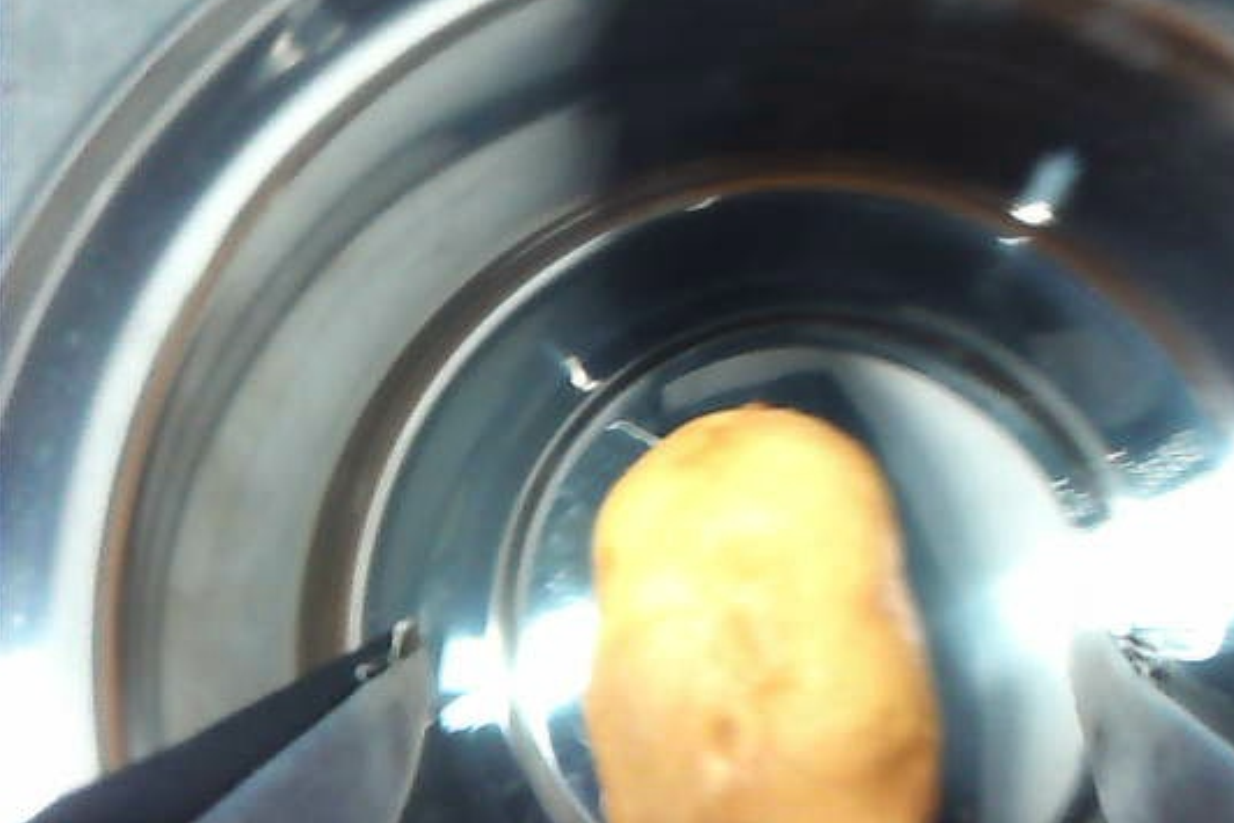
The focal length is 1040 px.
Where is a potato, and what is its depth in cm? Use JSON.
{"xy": [761, 789], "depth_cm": 9.9}
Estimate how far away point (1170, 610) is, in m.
0.214
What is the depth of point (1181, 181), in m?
0.183
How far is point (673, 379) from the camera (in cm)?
24.6
